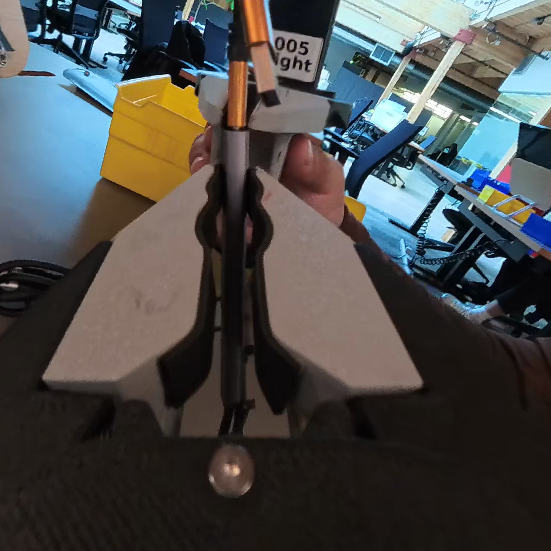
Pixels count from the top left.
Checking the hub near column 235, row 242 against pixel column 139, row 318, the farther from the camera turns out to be the hub near column 235, row 242.
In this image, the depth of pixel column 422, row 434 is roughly 66 millimeters.
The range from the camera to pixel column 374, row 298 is 84 millimeters.
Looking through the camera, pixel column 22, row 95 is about 459 millimeters away.
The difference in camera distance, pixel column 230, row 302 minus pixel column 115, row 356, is 63 millimeters.
